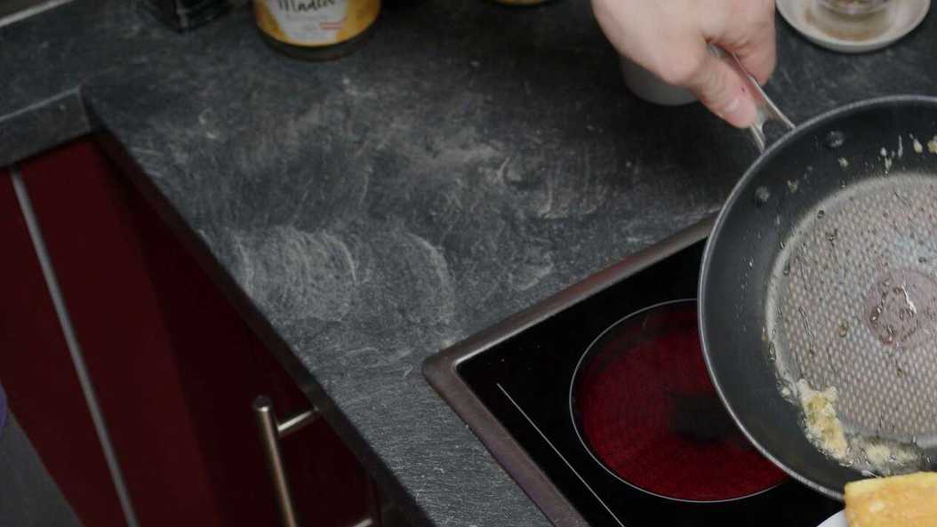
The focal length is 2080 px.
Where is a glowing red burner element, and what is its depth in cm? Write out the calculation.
Pixel: (663, 411)
Endpoints: (604, 331), (729, 497)
Size in pixels = √((729 - 604)² + (497 - 331)²) = 208 px
Real size ≈ 14.3 cm
Depth = focal length × real size / size in pixels = 2080 × 14.3 / 208 = 143.0 cm
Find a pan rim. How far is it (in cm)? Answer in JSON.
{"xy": [811, 131], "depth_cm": 139.3}
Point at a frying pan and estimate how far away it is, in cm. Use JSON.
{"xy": [907, 293], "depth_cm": 141.0}
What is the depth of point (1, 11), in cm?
165.8
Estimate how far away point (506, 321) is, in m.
1.466
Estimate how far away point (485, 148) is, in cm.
159.8
